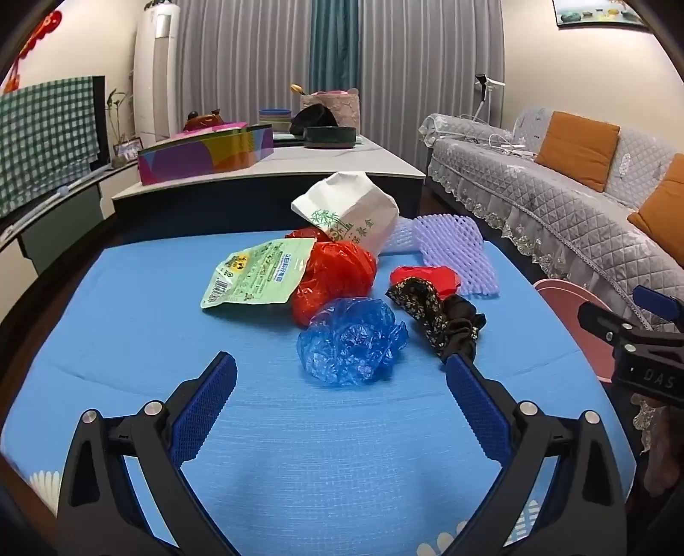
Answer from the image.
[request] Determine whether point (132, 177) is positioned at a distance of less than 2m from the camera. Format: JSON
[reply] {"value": true}
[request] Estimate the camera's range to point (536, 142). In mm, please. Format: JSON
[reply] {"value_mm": 1204}
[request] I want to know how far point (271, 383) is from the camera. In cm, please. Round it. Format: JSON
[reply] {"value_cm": 19}
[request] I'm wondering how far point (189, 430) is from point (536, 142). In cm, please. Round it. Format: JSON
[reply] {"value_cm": 199}
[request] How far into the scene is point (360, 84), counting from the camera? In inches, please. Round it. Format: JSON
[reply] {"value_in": 66}
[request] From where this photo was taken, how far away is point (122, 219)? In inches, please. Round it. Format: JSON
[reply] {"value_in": 15}
